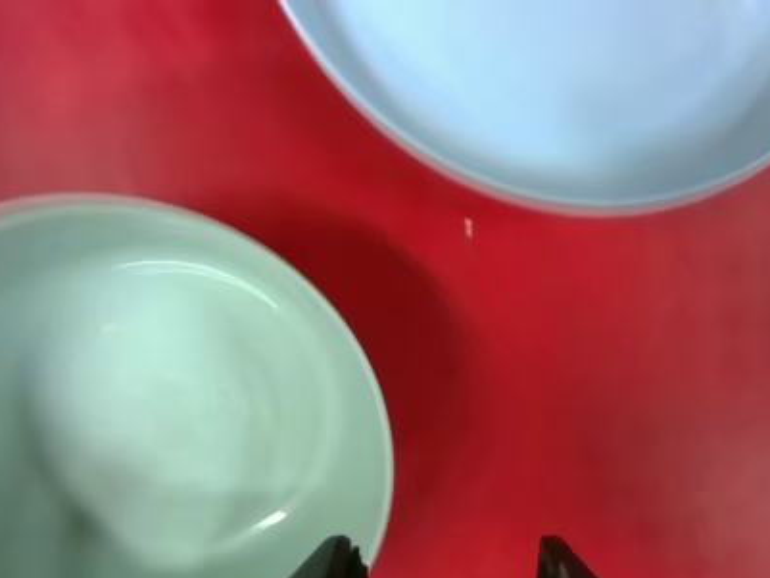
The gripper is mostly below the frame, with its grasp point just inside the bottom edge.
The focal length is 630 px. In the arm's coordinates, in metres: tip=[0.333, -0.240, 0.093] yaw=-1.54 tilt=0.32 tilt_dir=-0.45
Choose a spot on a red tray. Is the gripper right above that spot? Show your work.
Red tray: pixel (661, 386)
Going straight down, the gripper lands at: (398, 403)
Error right in the picture ≈ 0.085 m
Error up in the picture ≈ 0.002 m
Picture right, in the arm's axes = (cos(yaw), sin(yaw)) = (cos(-1.54), sin(-1.54)) = (0.031, -1.000)
Picture up, in the arm's axes = (-sin(yaw), cos(yaw)) = (1.000, 0.031)
Move = error right * picture right + error up * picture up = 0.085 * (0.031, -1.000) + 0.002 * (1.000, 0.031) = (0.005, -0.085) m
Goal = tip + move = (0.333, -0.240) + (0.005, -0.085) = (0.338, -0.325) m
Length of the move = sqrt(0.005^2 + (-0.085)^2) = 0.085 m
Lined up (within 0.02 m)? 0.085 >= 0.02, so no
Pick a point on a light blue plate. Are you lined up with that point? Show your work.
Light blue plate: pixel (603, 79)
Going straight down, the gripper lands at: (398, 403)
Error right in the picture ≈ 0.059 m
Error up in the picture ≈ 0.095 m
Picture right, in the arm's axes = (cos(yaw), sin(yaw)) = (cos(-1.54), sin(-1.54)) = (0.031, -1.000)
Picture up, in the arm's axes = (-sin(yaw), cos(yaw)) = (1.000, 0.031)
Move = error right * picture right + error up * picture up = 0.059 * (0.031, -1.000) + 0.095 * (1.000, 0.031) = (0.097, -0.056) m
Goal = tip + move = (0.333, -0.240) + (0.097, -0.056) = (0.430, -0.296) m
Length of the move = sqrt(0.097^2 + (-0.056)^2) = 0.112 m
Lined up (within 0.02 m)? 0.112 >= 0.02, so no
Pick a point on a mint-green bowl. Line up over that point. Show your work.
Mint-green bowl: pixel (87, 423)
Going straight down, the gripper lands at: (398, 403)
Error right in the picture ≈ -0.086 m
Error up in the picture ≈ 0.000 m
Picture right, in the arm's axes = (cos(yaw), sin(yaw)) = (cos(-1.54), sin(-1.54)) = (0.031, -1.000)
Picture up, in the arm's axes = (-sin(yaw), cos(yaw)) = (1.000, 0.031)
Move = error right * picture right + error up * picture up = -0.086 * (0.031, -1.000) + 0.000 * (1.000, 0.031) = (-0.003, 0.086) m
Goal = tip + move = (0.333, -0.240) + (-0.003, 0.086) = (0.330, -0.154) m
Length of the move = sqrt((-0.003)^2 + 0.086^2) = 0.086 m
Lined up already (within 0.02 m)? 0.086 >= 0.02, so no
